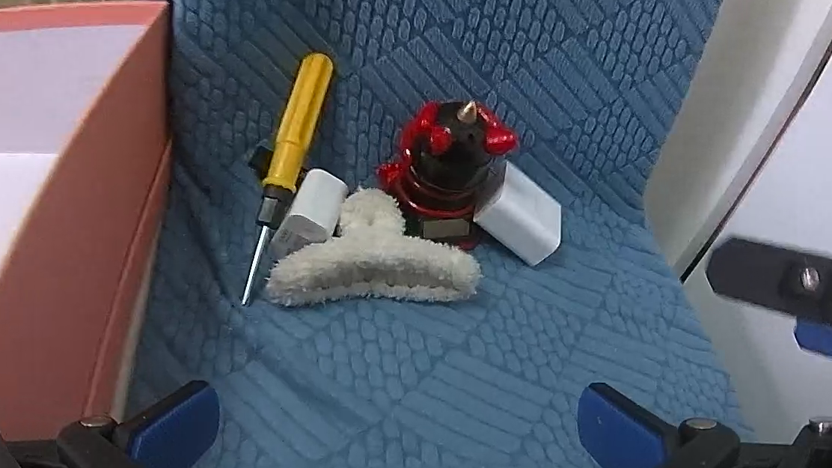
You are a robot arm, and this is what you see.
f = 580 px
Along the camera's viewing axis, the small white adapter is 0.313 m out.
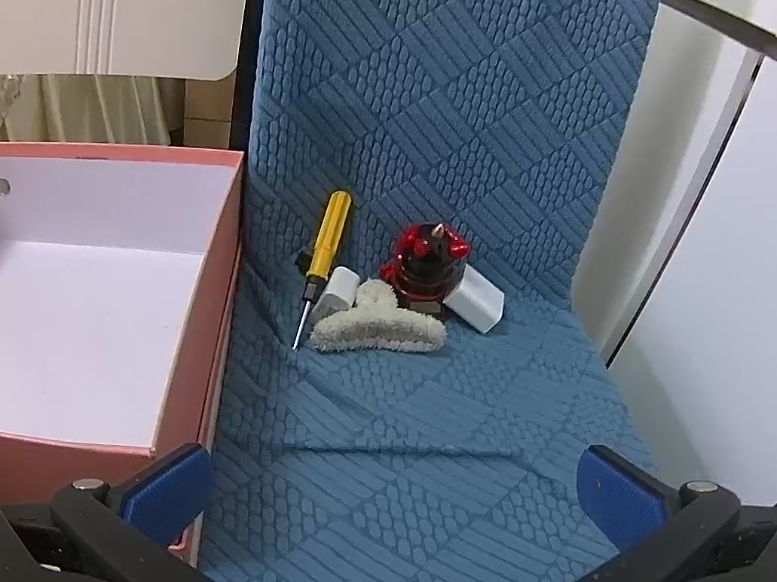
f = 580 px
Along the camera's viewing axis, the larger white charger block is 0.550 m out.
